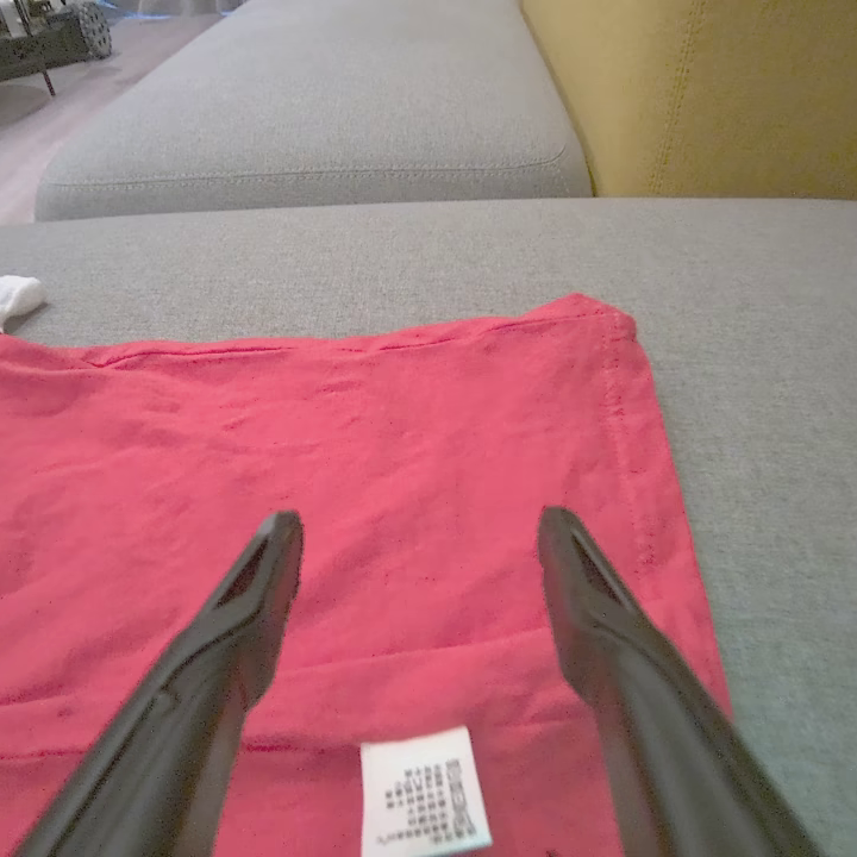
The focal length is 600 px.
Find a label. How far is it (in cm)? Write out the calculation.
Pixel: (424, 793)
Edges: (363, 807), (480, 788)
Apparent span = √((480 - 363)² + (807 - 788)²) = 119 px
Actual span ≈ 2.6 cm
Distance from the camera = focal length · actual span / apparent span = 600 · 2.6 / 119 = 13.1 cm
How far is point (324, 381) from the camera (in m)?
0.229
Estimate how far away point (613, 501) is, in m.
0.185
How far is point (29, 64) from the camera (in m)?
2.104
